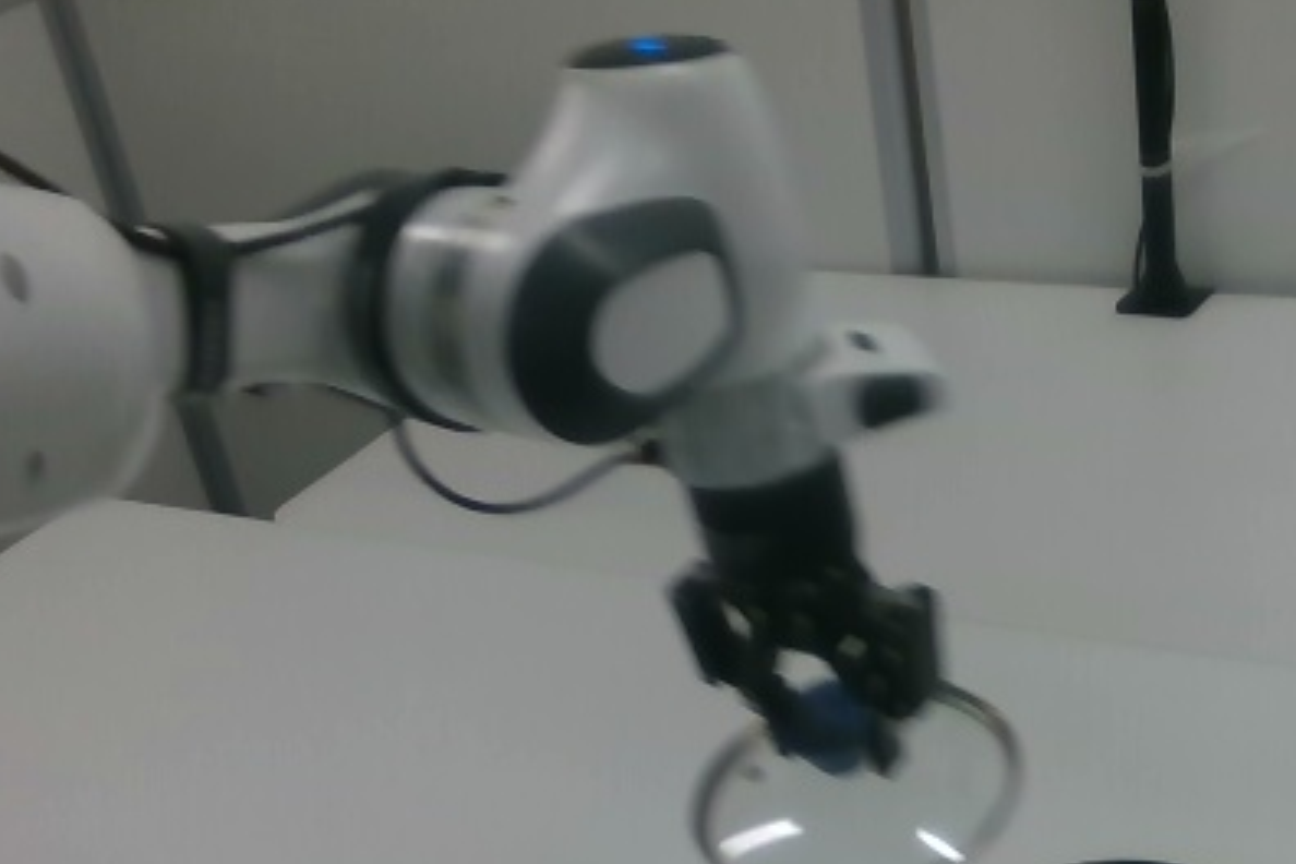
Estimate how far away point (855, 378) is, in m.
0.857
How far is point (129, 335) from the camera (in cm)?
60.4
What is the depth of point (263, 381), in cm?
78.8
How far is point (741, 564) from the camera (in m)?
0.893
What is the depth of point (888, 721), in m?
0.949
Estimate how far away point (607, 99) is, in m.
0.770
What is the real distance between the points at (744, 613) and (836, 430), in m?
0.115
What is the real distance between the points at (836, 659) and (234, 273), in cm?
31.7
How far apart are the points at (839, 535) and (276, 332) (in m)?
0.258
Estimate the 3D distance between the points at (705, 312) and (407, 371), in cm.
12.1
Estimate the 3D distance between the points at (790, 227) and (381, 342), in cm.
17.3
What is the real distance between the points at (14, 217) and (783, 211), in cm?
32.2
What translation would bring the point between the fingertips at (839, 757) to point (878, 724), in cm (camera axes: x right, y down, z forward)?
2.0, -1.7, -3.8
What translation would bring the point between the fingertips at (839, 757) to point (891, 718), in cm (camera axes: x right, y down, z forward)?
2.6, -2.0, -4.2
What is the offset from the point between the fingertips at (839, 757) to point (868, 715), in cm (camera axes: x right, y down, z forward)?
1.5, -2.1, -4.7
